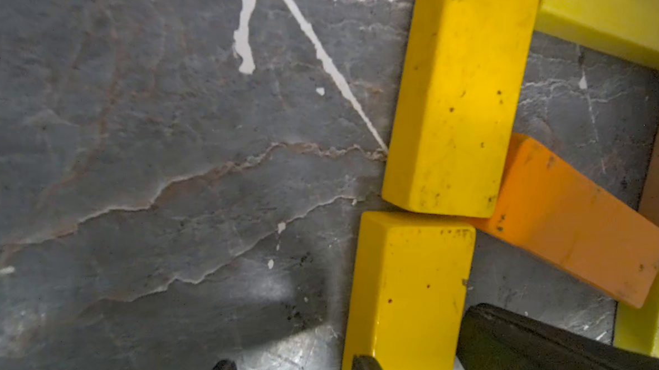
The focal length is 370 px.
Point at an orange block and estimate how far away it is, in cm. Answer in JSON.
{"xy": [558, 217], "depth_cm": 11.4}
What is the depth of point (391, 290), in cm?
9.8
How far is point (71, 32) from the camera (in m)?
0.08
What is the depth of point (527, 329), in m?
0.10
